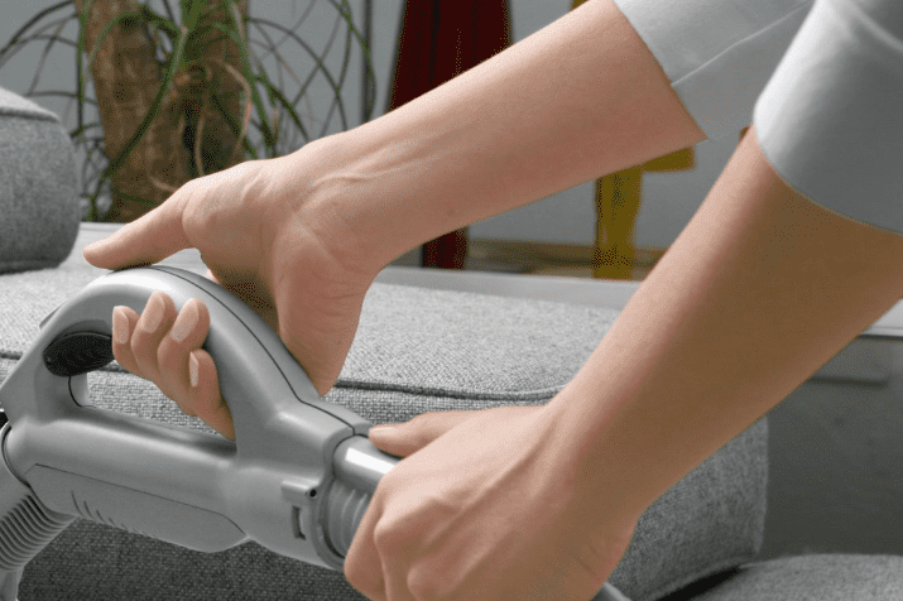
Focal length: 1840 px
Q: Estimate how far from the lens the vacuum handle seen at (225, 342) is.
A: Its depth is about 33.2 in.
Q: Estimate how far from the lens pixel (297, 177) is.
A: Its depth is about 35.8 in.
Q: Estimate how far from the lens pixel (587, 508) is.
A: Its depth is about 26.8 in.
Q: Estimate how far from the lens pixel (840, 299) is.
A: Its depth is about 25.1 in.
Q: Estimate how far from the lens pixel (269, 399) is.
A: Its depth is about 32.0 in.
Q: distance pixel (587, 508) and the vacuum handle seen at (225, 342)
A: Just about 8.6 in.
